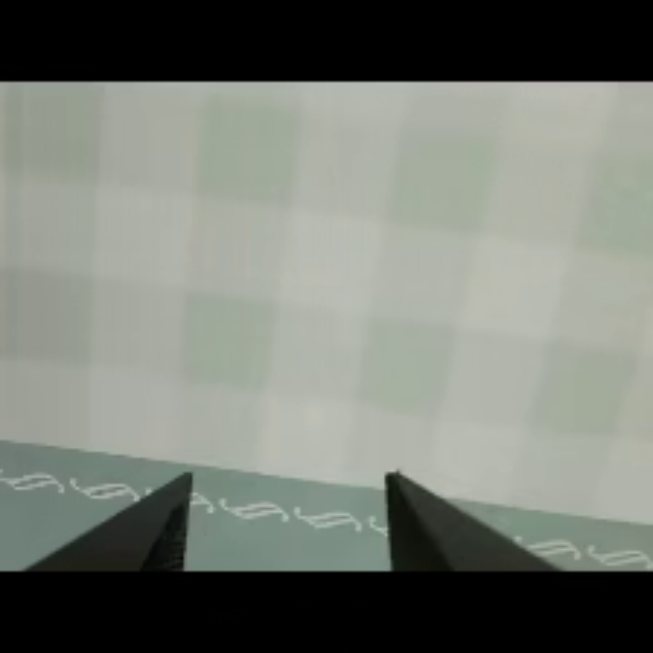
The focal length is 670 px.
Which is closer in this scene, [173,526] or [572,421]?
[173,526]

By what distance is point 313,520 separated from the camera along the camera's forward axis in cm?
33.0

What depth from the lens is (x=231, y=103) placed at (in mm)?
279

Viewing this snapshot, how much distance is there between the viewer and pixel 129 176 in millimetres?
288

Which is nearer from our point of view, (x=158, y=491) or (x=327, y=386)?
(x=158, y=491)

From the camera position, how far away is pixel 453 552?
14.3cm

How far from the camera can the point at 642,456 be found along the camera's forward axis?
0.320 meters

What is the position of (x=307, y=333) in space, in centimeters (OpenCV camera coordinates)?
(1.1, -1.3, 30.7)

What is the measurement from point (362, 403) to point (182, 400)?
86mm

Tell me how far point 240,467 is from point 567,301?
0.556 feet

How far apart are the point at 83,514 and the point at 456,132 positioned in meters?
0.249

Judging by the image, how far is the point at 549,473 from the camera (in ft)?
1.062

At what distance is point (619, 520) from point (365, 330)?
15.8cm

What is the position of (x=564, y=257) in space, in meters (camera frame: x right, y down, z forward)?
(0.124, -0.046, 0.295)

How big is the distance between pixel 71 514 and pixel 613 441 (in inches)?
10.46

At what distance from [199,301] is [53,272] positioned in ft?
0.218

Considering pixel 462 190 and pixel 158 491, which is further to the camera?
pixel 462 190

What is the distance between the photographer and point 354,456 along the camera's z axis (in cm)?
32.2

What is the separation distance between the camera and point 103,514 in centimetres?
33.3

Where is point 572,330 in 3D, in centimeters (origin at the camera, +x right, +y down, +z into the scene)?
(13.1, -1.5, 30.4)

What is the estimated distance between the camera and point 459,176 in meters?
0.286
